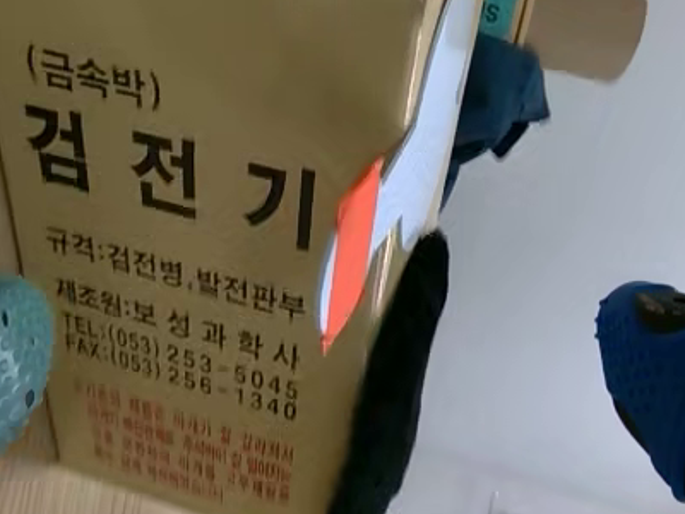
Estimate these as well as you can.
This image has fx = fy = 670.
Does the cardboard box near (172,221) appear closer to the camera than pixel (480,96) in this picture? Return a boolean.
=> true
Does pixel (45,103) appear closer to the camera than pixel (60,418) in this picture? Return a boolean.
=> true
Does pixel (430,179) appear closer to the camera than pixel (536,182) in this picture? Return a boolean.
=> true
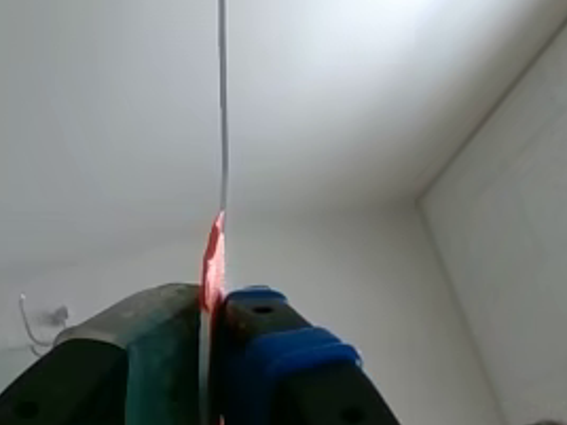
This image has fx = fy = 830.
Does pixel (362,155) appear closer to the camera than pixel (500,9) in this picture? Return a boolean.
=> false
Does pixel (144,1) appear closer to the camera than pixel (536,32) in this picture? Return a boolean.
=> true
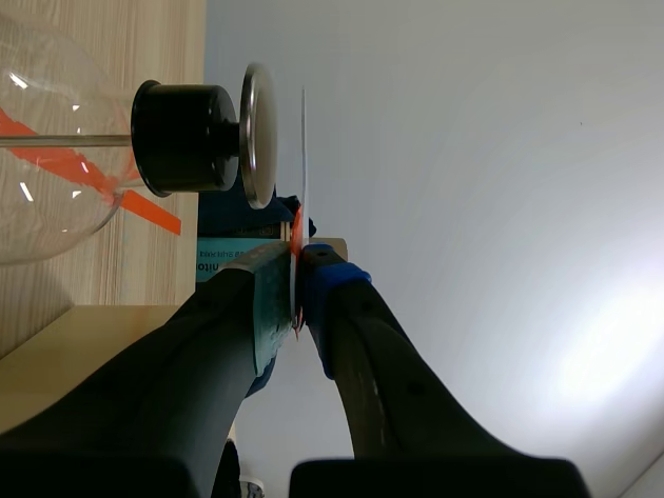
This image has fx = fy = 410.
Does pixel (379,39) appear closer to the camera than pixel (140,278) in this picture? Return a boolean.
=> false
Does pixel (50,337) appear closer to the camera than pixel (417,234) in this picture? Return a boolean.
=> true
